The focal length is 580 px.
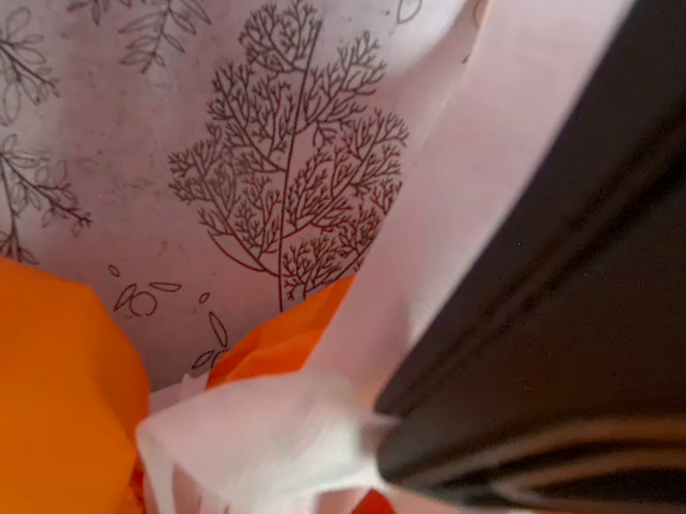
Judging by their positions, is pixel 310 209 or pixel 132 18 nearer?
pixel 132 18

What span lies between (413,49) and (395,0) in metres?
0.01

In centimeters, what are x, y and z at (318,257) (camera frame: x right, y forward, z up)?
(-0.7, 13.7, 0.0)

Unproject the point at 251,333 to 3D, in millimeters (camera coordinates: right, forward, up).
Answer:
(-22, 132, -17)

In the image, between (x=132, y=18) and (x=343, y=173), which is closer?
(x=132, y=18)

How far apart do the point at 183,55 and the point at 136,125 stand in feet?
0.05

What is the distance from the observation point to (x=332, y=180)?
5.18 inches

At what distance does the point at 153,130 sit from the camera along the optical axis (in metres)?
0.12

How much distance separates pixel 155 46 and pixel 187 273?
0.05 m

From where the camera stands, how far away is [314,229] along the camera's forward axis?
134mm

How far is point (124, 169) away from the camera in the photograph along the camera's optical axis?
0.12 metres

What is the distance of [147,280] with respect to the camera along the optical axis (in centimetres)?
12.7

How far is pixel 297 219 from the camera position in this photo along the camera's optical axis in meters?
0.13

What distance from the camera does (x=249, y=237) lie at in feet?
0.43

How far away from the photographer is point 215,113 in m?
0.12

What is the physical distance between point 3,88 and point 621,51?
110 millimetres

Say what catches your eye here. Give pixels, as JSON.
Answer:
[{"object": "cream ribbon", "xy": [258, 451]}]

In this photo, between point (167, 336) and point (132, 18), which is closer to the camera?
point (132, 18)
